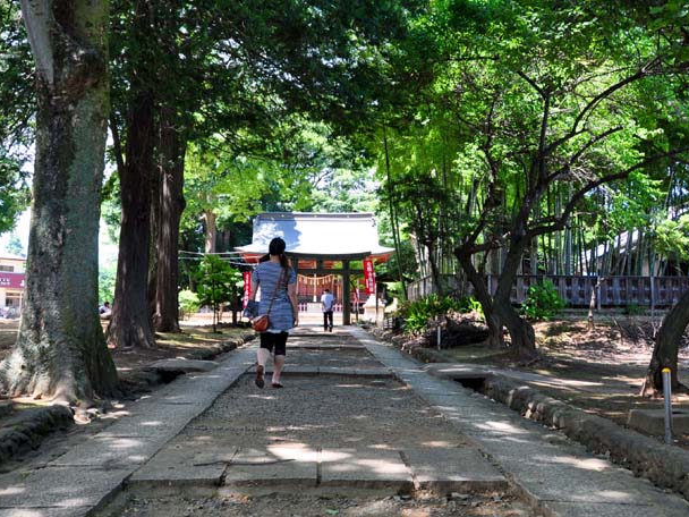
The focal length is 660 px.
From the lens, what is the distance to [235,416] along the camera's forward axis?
6.02 meters

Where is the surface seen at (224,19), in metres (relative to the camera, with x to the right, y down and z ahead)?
(-1.63, -3.25, 9.00)

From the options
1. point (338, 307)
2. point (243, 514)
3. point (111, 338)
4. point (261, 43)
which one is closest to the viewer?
point (243, 514)

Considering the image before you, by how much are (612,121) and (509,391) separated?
674 cm

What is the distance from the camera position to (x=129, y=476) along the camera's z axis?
378 cm

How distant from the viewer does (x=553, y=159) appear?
1352 centimetres

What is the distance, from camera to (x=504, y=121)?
41.9 ft

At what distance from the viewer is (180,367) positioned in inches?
362

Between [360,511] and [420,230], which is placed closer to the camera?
[360,511]

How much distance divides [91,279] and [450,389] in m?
4.52

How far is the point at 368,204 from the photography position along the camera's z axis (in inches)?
1407

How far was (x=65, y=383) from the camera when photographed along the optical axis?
6096 mm

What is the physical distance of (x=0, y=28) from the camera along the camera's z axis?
10889 mm

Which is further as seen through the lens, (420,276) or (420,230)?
(420,276)

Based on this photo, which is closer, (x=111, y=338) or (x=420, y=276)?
(x=111, y=338)

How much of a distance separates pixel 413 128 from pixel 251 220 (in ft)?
94.2

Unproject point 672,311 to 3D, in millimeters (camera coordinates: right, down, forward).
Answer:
(3542, 569, 7255)

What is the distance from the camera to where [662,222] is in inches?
687

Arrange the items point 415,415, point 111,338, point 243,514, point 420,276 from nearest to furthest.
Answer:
1. point 243,514
2. point 415,415
3. point 111,338
4. point 420,276

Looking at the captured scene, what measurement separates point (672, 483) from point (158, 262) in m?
14.6

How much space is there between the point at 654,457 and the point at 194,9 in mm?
8201

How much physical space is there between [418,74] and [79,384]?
8170 mm

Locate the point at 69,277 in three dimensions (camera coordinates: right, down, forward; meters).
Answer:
(-2.65, 0.18, 6.34)
